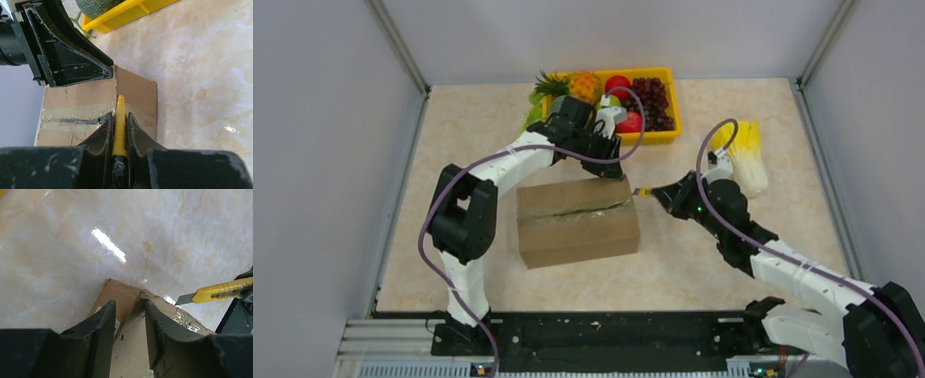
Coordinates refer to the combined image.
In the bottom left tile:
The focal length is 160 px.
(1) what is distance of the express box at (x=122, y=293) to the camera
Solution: 6.7 inches
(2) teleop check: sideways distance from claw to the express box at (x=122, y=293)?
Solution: Left 0.3 inches
